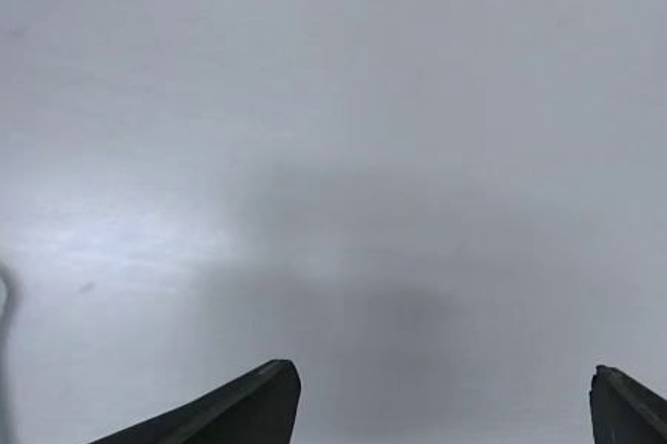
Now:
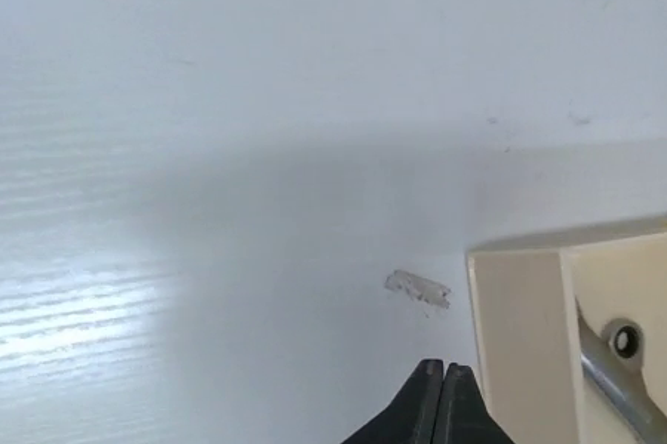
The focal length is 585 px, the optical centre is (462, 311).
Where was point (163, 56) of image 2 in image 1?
[617, 101]
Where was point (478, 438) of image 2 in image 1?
on the gripper
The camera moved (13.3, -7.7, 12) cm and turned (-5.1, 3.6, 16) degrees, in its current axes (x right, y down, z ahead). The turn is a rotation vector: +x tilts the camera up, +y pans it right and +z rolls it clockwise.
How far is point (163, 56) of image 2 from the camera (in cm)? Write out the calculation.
Match in image 1: (617, 101)
Lens distortion: small
Corrected for the turn = (617, 101) rotated by (5.1, -3.6, -16) degrees = (511, 13)
Shift in x = 511 - 163 = 348 px
Pixels from centre = 511 - 462 = 49 px
Depth = (focal length · move right - pixels from centre · move ahead) / shift = (585 · 13.3 - 49 · 12) / 348 = (7780.5 - 588) / 348 = 7192.5 / 348 = 20.7 cm
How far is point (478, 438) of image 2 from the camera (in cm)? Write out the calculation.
Match in image 1: it moves with the camera, so can't triangulate
Estimated depth ≈ 9.3 cm
